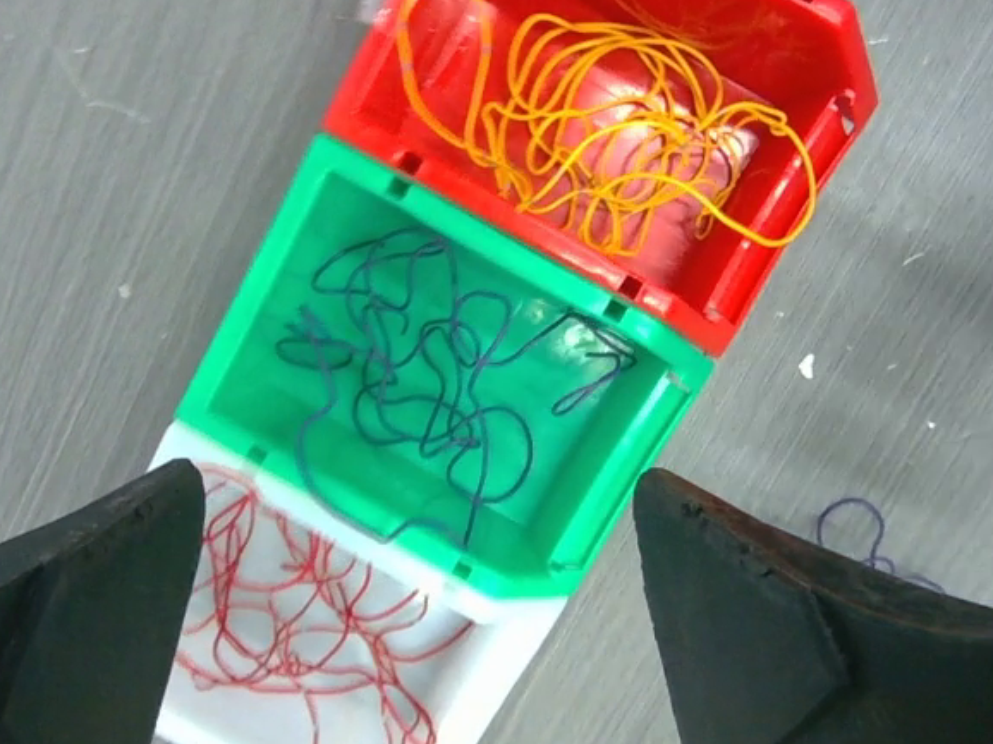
How far forward until the jaws are level with the red bin @ (768,23)?
Answer:
185 millimetres.
Looking at the image, how far left or right of the fingertips is the red bin @ (768,23)?
Answer:
Right 124 millimetres.
